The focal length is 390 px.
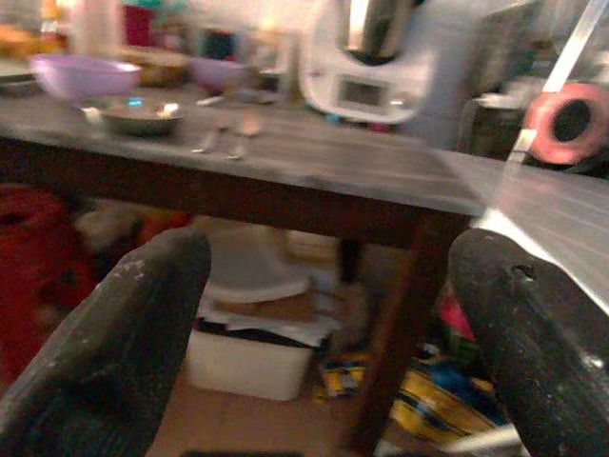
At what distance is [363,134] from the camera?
0.761m

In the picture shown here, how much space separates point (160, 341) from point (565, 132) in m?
0.878

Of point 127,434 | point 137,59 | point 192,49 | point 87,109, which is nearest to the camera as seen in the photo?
point 127,434

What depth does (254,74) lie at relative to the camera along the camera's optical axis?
967 millimetres

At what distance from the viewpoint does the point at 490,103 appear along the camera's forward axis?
847 millimetres

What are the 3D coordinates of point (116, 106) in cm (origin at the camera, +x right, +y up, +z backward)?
(-26.8, 17.4, -54.6)

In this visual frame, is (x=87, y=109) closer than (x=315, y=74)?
Yes

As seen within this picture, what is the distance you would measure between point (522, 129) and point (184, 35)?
2.708ft

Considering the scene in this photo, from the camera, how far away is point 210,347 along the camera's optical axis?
2.943ft

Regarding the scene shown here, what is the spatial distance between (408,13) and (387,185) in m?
0.538

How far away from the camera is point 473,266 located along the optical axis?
89 millimetres

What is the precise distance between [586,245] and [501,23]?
0.701m

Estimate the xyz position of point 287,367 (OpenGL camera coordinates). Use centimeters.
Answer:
(-4.3, -32.2, -90.9)

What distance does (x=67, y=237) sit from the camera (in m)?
0.843

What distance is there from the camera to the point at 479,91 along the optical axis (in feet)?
3.037

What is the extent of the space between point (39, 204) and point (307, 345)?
656mm

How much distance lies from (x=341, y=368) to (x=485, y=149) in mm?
640

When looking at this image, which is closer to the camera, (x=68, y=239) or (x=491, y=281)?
(x=491, y=281)

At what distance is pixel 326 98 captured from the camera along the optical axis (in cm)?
81.5

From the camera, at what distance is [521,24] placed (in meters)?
0.864

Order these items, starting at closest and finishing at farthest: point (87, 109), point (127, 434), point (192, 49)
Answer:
point (127, 434) → point (87, 109) → point (192, 49)

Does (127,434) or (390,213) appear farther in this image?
(390,213)

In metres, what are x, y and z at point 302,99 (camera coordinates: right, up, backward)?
(-0.010, 0.324, -0.968)
